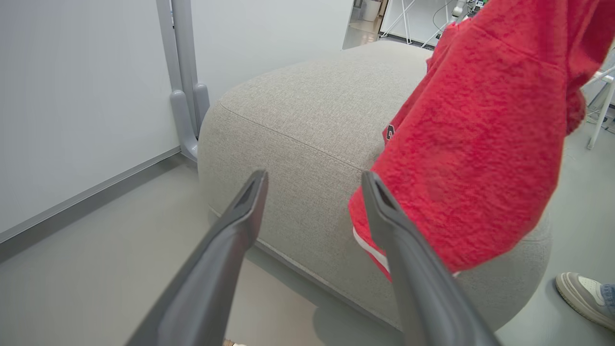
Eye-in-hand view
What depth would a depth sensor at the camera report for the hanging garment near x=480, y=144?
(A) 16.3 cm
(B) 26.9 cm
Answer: (A) 16.3 cm
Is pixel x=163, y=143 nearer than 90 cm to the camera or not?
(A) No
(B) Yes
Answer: (B) Yes
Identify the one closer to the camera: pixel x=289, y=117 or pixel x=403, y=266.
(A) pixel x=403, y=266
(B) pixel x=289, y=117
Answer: (A) pixel x=403, y=266
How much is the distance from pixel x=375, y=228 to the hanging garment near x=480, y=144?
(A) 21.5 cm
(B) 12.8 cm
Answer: (B) 12.8 cm
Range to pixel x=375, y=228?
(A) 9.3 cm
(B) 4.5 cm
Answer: (A) 9.3 cm
